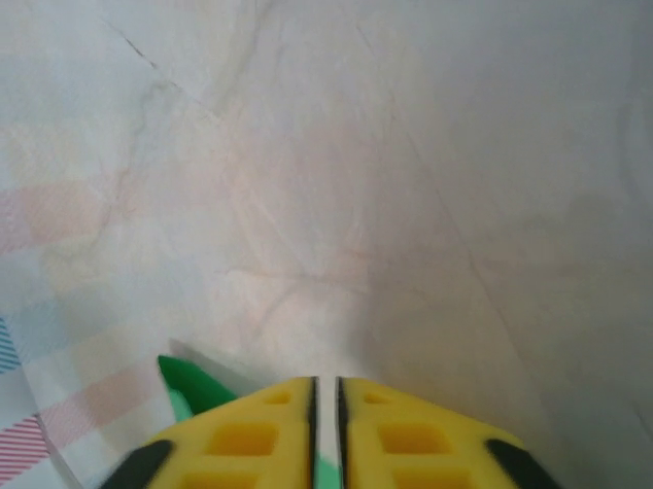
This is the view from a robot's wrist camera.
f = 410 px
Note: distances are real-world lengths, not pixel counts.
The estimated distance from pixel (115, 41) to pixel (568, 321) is 6 in.
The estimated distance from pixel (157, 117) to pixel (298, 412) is 4 in.
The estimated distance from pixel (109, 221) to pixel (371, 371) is 5 in.
